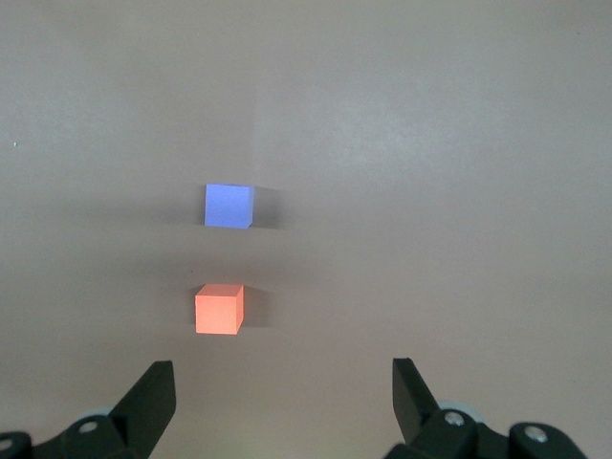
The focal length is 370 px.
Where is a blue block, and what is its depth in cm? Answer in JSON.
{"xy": [228, 201], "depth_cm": 52.6}
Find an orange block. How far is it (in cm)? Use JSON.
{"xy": [220, 301], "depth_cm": 55.6}
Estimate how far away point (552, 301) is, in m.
0.608
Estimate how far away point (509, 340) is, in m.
0.621
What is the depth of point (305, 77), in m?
0.549
